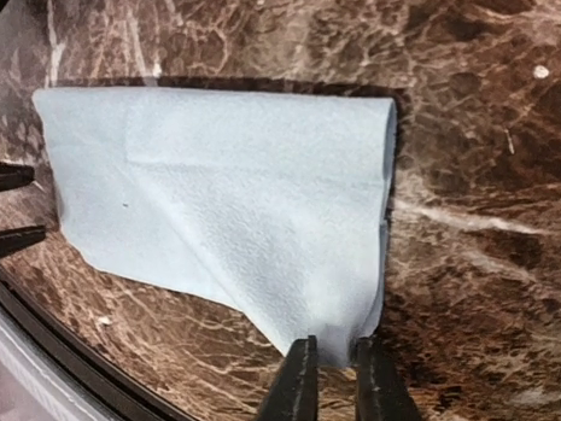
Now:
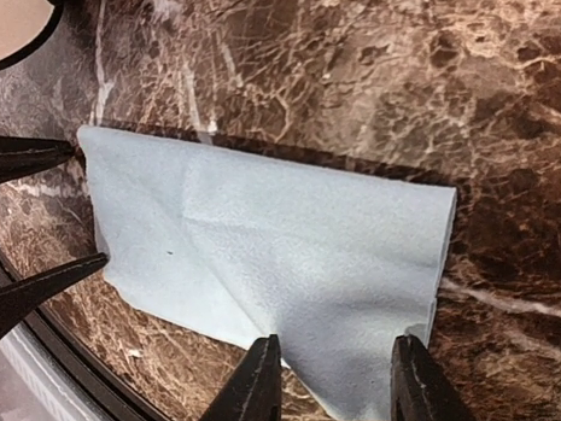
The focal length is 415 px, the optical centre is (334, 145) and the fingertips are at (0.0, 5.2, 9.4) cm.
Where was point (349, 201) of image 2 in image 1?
[284, 122]
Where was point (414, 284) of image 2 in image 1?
[359, 205]
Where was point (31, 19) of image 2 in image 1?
out of view
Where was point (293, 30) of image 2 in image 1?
out of view
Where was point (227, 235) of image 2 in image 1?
[168, 175]
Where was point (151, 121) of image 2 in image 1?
[101, 74]
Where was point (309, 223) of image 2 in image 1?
[247, 151]
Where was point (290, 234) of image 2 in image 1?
[229, 166]
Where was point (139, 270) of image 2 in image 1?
[98, 229]
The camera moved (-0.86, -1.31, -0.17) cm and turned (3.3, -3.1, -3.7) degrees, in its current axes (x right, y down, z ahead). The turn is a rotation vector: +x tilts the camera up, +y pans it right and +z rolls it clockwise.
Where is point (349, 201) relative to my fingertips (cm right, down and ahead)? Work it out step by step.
In image 1: (284, 122)
Lens distortion: small
Without the rotation = (284, 122) rotated by (-3.3, 3.1, 3.7) degrees = (308, 144)
Parallax in y = 144 - 201 = -57 px
Pixels from centre = 144 - 145 = -1 px
Depth = (focal length * move down - pixels from centre * move ahead) / parallax = (415 * (-1.31) - (-1) * (-0.17)) / (-57) = (-543.65 - 0.17) / (-57) = -543.82 / (-57) = 9.5 cm
Right of the camera = (x - centre x) * depth / focal length = (349 - 334) * 9.5 / 415 = 0.3 cm
Down from the camera = (y - centre y) * depth / focal length = (201 - 145) * 9.5 / 415 = 1.3 cm
From the fingertips = (right, down, depth) - fingertips = (0.3, 1.3, 9.5) - (0.0, 5.2, 9.4) = (0.3, -3.9, 0.1) cm
Between the fingers? no
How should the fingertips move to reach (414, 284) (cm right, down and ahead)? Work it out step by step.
In image 1: (359, 205)
Lens distortion: too large to triangulate
Depth by eye: about 9.1 cm
Right of the camera: about 1.8 cm
Down from the camera: about 3.2 cm
From the fingertips = (right, down, depth) - fingertips = (1.8, 3.2, 9.1) - (0.0, 5.2, 9.4) = (1.8, -2.0, -0.3) cm
Between the fingers? no
